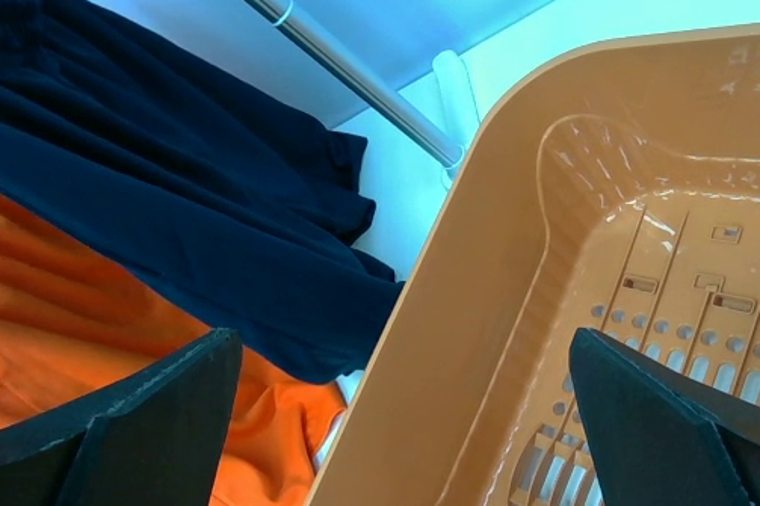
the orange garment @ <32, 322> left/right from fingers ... left 30 cm
